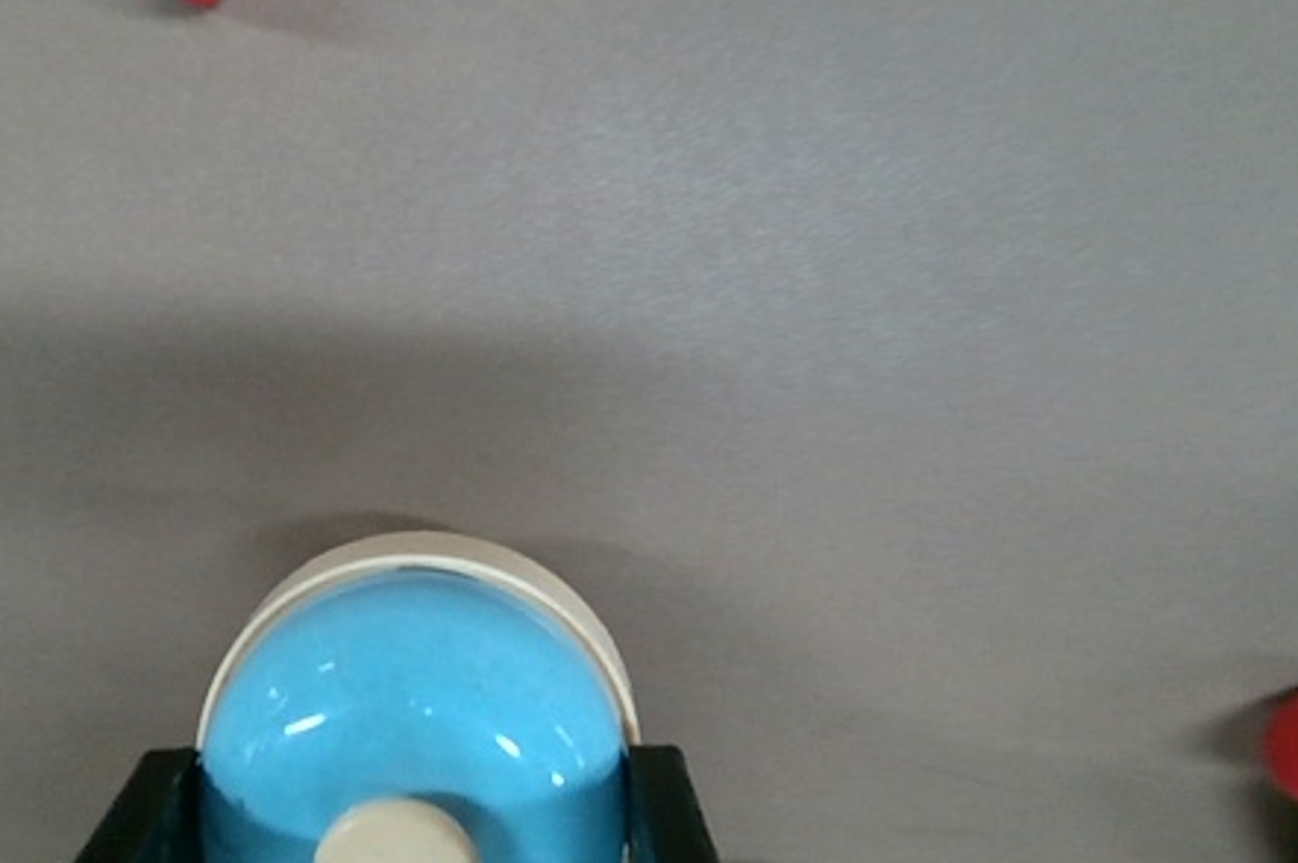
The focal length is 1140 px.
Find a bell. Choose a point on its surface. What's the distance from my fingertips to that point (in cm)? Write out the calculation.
Where the fingertips would meet: at (410, 799), depth ~ 16.4 cm
Bell: at (412, 811), depth ~ 13.0 cm
Forward = object depth - fingertip depth = 13.0 - 16.4 = -3.4 cm
Right of the fingertips ~ 0.2 cm
Down from the fingertips ~ -1.1 cm
Straight-line distance = sqrt(forward**2 + right**2 + down**2) = sqrt((-3.4)**2 + 0.2**2 + (-1.1)**2) = 3.6 cm
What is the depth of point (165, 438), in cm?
19.7
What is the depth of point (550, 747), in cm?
13.8
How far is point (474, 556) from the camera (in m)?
0.163
